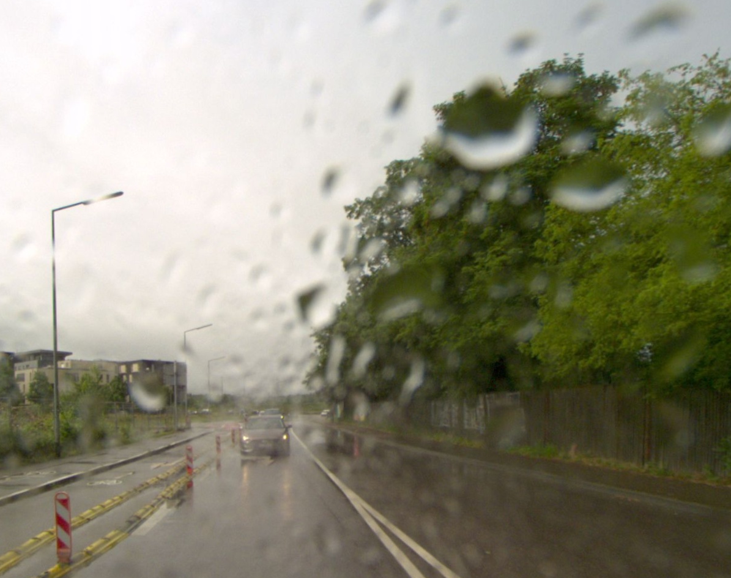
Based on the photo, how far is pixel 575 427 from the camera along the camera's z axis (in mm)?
16344

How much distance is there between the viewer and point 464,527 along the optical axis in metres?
7.82

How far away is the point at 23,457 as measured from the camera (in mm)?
14841

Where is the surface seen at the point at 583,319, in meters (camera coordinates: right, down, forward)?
(4.17, 0.71, 12.04)

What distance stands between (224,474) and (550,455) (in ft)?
35.9

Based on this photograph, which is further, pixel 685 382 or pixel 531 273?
pixel 531 273

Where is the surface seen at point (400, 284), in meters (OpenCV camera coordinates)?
(1.11, -0.05, 21.23)

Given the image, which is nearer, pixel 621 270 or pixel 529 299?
pixel 621 270

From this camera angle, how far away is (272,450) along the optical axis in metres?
18.8

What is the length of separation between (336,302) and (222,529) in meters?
54.6

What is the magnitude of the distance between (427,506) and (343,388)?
35860 millimetres

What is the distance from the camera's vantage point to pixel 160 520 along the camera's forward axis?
7774 millimetres

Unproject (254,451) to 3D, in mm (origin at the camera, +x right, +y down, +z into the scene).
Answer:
(-3879, 5539, 18302)

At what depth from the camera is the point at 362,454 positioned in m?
50.6

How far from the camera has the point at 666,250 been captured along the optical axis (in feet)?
37.5

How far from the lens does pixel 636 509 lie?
33.0ft

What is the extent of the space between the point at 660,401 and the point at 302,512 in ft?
29.3

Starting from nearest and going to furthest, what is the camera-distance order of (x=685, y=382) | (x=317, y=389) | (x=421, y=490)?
(x=421, y=490) < (x=685, y=382) < (x=317, y=389)

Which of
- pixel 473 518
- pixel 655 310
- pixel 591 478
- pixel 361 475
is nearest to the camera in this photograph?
pixel 473 518

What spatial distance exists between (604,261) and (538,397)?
18.0 feet

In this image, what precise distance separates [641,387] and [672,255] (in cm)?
369

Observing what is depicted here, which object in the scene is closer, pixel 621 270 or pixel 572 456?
pixel 621 270

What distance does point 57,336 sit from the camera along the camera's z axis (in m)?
17.3
